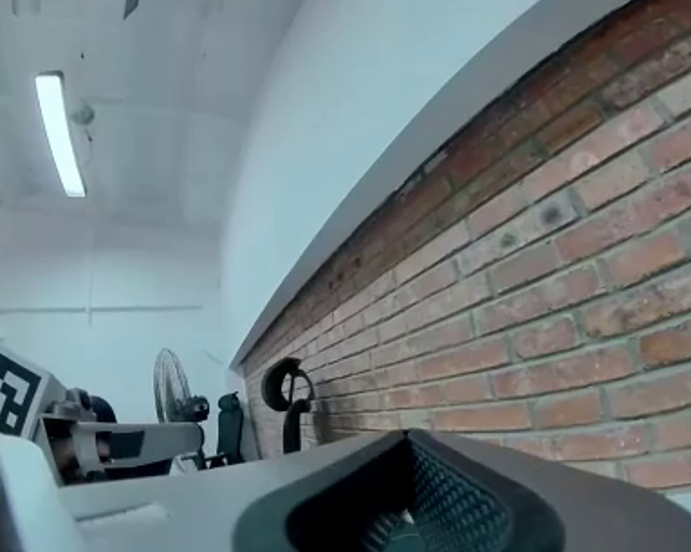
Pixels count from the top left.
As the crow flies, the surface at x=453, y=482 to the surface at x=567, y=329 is 0.36 m.
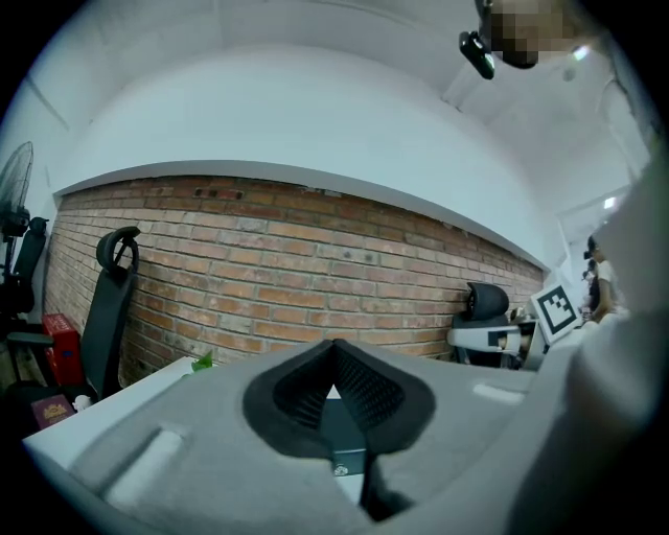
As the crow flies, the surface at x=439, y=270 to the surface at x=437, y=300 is 0.14 m.
